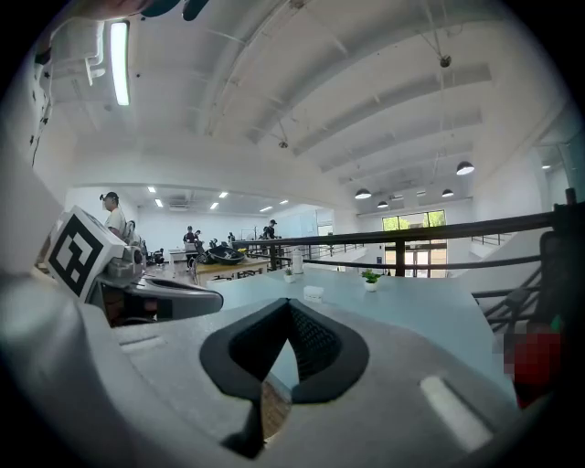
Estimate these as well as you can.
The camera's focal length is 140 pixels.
> What is the depth value of the surface at x=239, y=117, in feet? No need to be exact. Spell it out.
eight feet
> Would you say the cotton swab container at x=313, y=293 sits under 0.66 feet away from the camera? Yes or no?
no
> Range to the surface at x=305, y=229, in feet? No need to be exact. Spell it out.
nineteen feet
